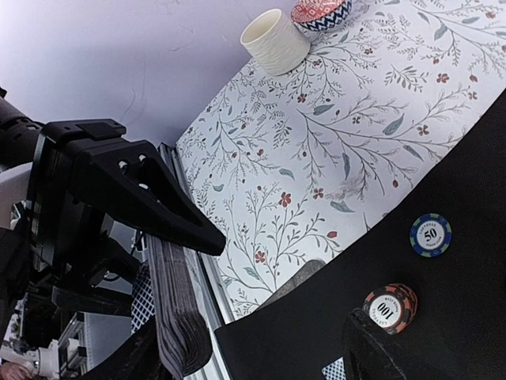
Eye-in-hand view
How far must I push the gripper forward so the fingertips line up with the cream cup near column 274, row 40? -> 38.3 cm
Sideways, where's the cream cup near column 274, row 40 compared to the fingertips? -> right 3.2 cm
